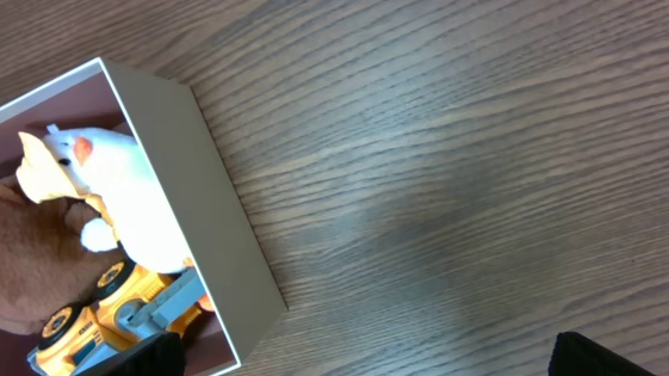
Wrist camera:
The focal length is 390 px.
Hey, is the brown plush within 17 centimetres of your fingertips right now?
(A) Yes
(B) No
(B) No
